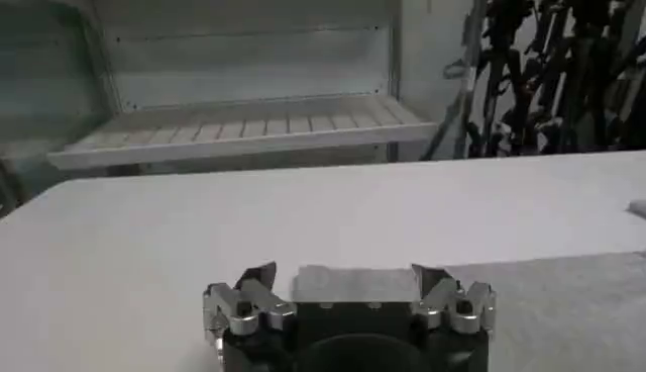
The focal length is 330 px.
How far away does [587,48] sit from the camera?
94.1 cm

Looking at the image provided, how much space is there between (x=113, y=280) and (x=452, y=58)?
0.75 metres

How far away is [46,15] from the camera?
0.82 metres

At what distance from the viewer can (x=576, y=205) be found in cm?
35.9

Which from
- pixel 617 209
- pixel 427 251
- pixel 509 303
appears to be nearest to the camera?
pixel 509 303

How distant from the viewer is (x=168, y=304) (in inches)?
9.93

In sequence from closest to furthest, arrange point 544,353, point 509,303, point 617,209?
point 544,353
point 509,303
point 617,209

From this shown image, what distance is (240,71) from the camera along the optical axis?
1.07 meters

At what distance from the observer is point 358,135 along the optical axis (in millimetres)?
815

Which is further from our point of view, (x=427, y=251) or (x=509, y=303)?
(x=427, y=251)

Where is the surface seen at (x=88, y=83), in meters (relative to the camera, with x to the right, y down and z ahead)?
(-0.687, -0.311, 0.962)

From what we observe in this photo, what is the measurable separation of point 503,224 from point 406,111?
2.219 ft

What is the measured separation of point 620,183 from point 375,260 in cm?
34.2

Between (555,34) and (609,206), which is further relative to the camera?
(555,34)

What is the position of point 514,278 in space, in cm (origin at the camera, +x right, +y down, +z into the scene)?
(15.2, 7.0, 26.5)

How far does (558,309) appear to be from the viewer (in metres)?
0.24

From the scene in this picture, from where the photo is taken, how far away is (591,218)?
13.25 inches

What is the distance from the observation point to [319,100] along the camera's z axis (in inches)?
43.36

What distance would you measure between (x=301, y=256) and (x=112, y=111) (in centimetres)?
102.7

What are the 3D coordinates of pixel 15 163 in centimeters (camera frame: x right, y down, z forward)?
(-62.4, -5.5, 67.0)

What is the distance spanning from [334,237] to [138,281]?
0.572 feet

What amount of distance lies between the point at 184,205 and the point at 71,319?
0.17 metres
